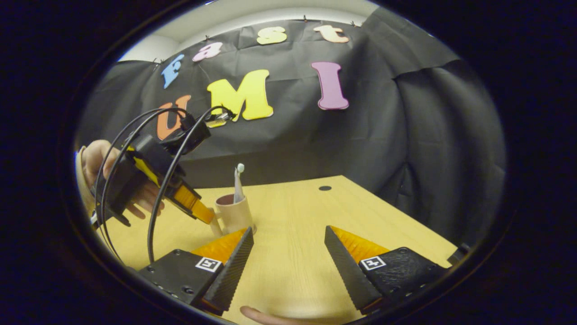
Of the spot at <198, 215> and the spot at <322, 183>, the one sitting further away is the spot at <322, 183>.
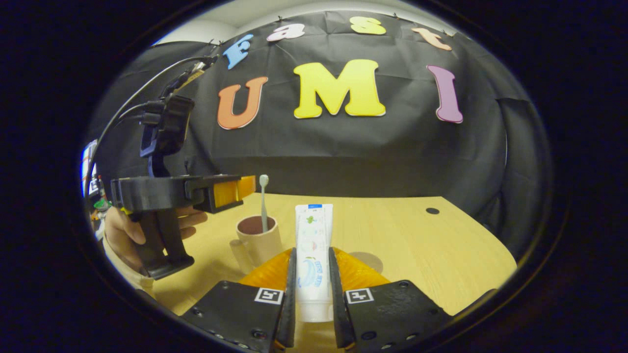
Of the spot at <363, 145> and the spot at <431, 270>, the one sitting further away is the spot at <363, 145>.
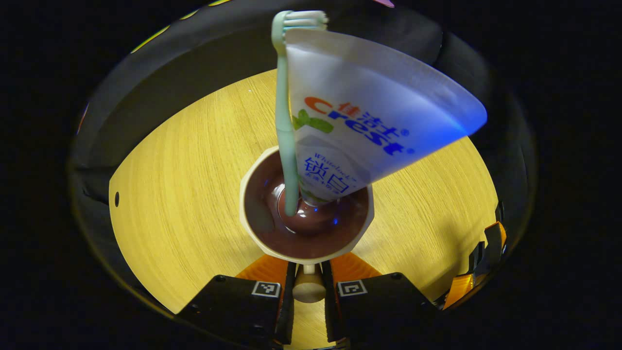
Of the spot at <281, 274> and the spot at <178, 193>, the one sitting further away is the spot at <178, 193>.
